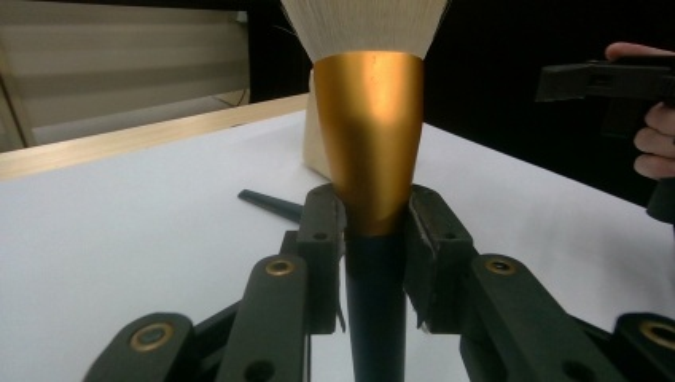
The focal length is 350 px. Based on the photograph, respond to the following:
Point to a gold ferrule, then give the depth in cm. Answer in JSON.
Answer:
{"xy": [368, 136], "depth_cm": 7.5}

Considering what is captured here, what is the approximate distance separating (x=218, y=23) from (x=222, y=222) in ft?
4.817

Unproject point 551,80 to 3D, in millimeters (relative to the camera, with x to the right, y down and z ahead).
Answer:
(148, -76, 236)

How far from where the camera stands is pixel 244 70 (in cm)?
169.4

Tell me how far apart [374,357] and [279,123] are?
437 mm

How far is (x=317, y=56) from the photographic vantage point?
0.076 meters

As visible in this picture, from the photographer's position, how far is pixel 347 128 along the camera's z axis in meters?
0.075

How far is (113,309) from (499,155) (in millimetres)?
511

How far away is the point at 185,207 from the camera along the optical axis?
0.994ft

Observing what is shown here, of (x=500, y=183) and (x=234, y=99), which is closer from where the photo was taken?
(x=500, y=183)

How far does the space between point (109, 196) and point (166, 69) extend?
1316 millimetres

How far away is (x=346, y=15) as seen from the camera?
0.073m

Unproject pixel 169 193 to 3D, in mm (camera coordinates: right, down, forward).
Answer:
(-154, 3, 317)

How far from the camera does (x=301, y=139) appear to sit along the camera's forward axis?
0.458 metres

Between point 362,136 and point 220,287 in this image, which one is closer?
point 362,136

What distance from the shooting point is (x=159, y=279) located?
23.6 cm

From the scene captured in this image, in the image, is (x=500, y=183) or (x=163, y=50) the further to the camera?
(x=163, y=50)

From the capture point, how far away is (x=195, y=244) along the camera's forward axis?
26.9 cm
